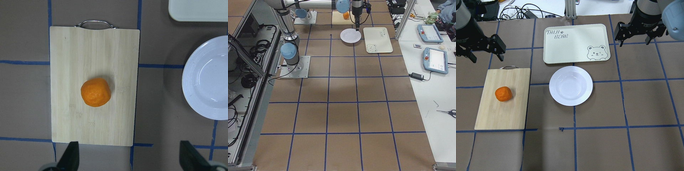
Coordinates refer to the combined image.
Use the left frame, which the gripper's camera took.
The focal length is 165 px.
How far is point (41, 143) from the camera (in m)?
0.512
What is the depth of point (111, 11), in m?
0.444
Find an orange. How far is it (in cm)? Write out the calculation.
Location: (95, 92)
Endpoints: (82, 99), (108, 86)
Size in the image = √((108 - 82)² + (99 - 86)²) = 29 px
True size ≈ 7.4 cm
Depth = focal length × true size / size in the image = 165 × 7.4 / 29 = 42.1 cm
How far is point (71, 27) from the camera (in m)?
0.448
